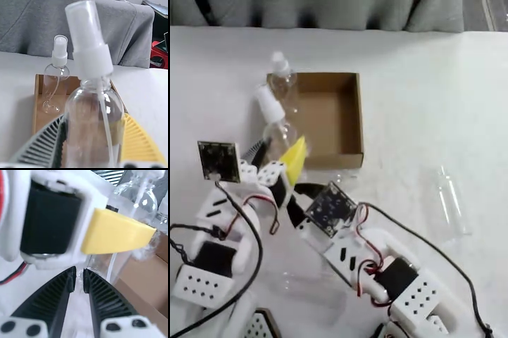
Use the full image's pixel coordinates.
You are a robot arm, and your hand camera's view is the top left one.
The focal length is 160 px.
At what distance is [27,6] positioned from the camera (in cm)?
42.8

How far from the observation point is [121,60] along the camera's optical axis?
63.5 centimetres

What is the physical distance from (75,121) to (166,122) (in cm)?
41.2

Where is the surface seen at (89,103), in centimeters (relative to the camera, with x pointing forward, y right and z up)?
(10.1, 0.3, -1.2)

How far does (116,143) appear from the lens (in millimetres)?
110

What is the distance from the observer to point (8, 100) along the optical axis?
14.81 inches

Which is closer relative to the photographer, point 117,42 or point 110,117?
point 110,117

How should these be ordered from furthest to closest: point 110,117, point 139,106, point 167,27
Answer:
point 167,27 → point 139,106 → point 110,117

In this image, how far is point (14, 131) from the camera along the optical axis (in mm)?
323

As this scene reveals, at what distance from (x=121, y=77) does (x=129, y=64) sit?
95 millimetres

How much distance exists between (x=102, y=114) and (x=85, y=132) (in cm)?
1.8

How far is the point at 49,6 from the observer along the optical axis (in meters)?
0.435

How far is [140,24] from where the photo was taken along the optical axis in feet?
1.689

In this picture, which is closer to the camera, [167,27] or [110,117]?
[110,117]

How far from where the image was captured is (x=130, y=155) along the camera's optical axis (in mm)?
82

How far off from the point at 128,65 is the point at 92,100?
56.3cm

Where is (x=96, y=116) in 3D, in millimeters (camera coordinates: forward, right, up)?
(101, 8, -21)
